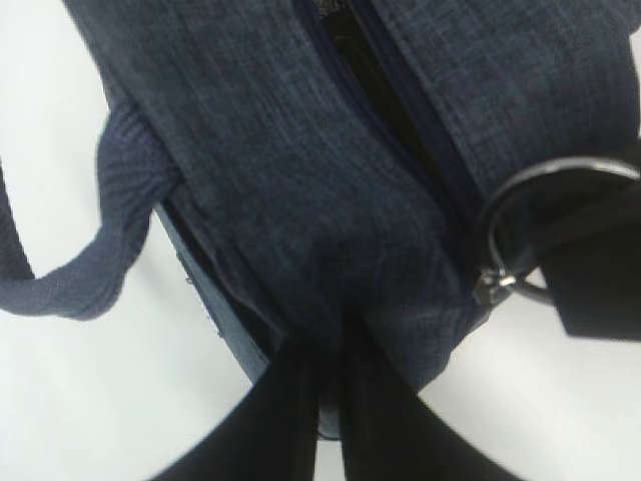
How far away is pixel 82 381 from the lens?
0.244 meters

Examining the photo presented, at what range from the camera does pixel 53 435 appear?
0.233 meters

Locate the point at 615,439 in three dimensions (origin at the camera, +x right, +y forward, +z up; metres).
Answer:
(0.136, 0.231, -0.099)

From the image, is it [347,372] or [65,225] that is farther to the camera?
[65,225]

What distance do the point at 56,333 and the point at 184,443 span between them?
0.087m

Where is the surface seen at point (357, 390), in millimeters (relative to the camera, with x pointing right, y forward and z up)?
(6, 87, -29)

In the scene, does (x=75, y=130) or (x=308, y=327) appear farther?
(x=75, y=130)

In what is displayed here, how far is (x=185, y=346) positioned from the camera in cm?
25.3

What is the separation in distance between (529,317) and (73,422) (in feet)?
0.751

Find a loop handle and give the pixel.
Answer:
[90,271]

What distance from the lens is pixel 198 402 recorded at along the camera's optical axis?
244mm

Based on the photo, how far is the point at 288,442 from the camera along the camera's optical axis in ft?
0.236

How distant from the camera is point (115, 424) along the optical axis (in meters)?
0.238

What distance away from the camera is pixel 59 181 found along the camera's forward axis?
0.284 m

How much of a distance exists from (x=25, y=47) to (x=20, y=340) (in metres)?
0.188

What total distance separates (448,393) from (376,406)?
178mm

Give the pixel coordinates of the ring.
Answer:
[490,224]

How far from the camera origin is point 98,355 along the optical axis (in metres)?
0.249
